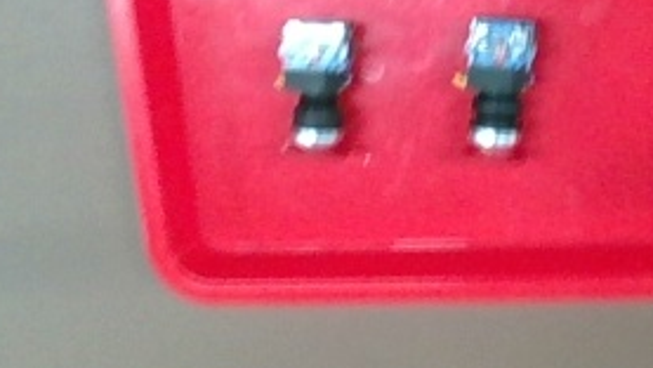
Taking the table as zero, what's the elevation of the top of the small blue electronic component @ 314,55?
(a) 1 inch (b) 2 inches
(a)
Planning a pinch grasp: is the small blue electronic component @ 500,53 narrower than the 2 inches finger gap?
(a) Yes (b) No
(a)
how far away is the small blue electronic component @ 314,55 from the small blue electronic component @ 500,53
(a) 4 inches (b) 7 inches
(a)
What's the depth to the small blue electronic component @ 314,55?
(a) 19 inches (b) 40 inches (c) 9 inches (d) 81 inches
(a)
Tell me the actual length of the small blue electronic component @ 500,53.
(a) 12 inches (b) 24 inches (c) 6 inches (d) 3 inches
(d)
